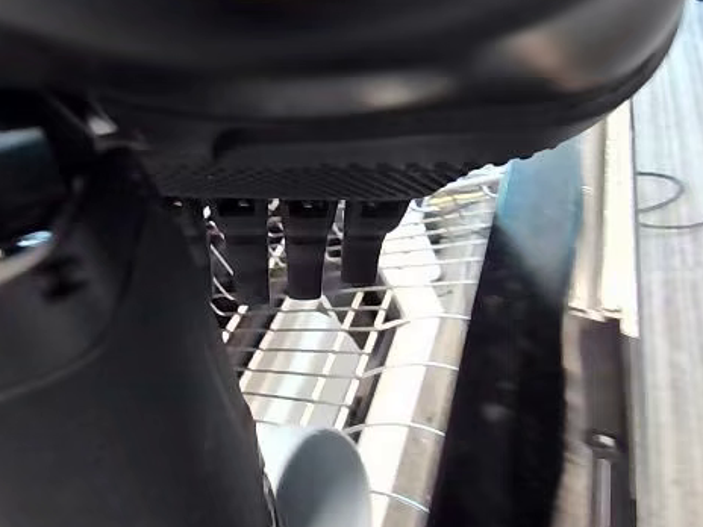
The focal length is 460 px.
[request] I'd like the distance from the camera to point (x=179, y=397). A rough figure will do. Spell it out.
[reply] six centimetres
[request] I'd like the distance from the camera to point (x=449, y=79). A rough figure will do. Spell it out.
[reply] six centimetres
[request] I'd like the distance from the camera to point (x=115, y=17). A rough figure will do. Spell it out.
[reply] four centimetres
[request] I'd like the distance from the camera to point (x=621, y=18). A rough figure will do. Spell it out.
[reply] six centimetres
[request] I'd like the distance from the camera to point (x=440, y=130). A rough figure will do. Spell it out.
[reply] six centimetres
